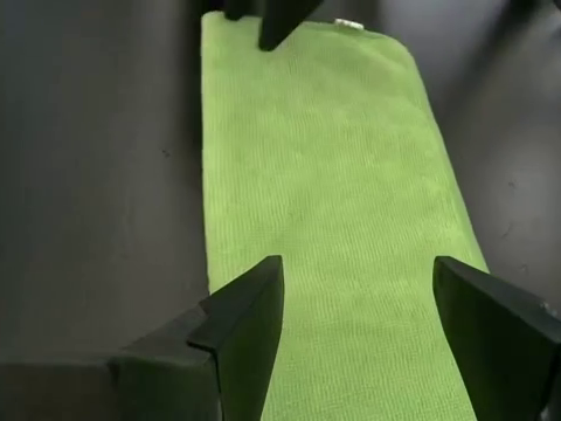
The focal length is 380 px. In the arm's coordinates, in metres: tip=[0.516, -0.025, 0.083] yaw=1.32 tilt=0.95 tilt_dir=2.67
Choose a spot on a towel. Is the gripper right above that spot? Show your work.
Towel: at (324, 176)
Where the gripper would land: (299, 345)
Offset right in the picture ≈ 0.008 m
Offset up in the picture ≈ 0.092 m
Picture right, in the arm's axes = (cos(yaw), sin(yaw)) = (cos(1.32), sin(1.32)) = (0.248, 0.969)
Picture up, in the arm's axes = (-sin(yaw), cos(yaw)) = (-0.969, 0.248)
Move = offset right · picture right + offset up · picture up = 0.008 · (0.248, 0.969) + 0.092 · (-0.969, 0.248) = (-0.087, 0.031) m
Target = tip + move = (0.516, -0.025) + (-0.087, 0.031) = (0.429, 0.006) m
Length of the move = √((-0.087)² + 0.031²) = 0.092 m
Lined up (within 0.02 m)? 0.092 ≥ 0.02, so no
